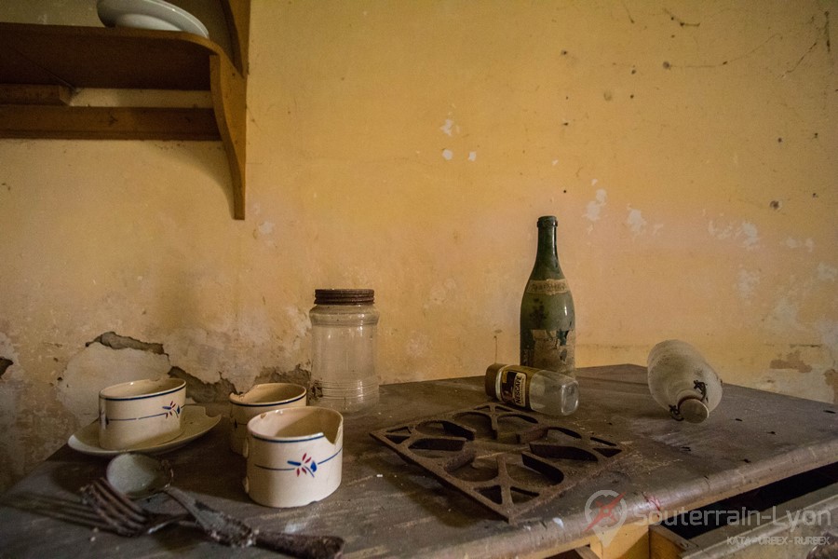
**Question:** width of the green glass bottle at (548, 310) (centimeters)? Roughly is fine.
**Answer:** 9 centimeters.

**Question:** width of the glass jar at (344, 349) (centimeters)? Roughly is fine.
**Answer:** 11 centimeters.

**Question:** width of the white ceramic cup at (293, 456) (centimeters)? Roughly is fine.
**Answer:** 9 centimeters.

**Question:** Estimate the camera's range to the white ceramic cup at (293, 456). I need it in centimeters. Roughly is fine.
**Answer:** 39 centimeters.

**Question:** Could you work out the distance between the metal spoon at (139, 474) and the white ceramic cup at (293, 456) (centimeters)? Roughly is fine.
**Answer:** 16 centimeters.

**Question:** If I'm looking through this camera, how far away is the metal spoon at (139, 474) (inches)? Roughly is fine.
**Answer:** 17 inches.

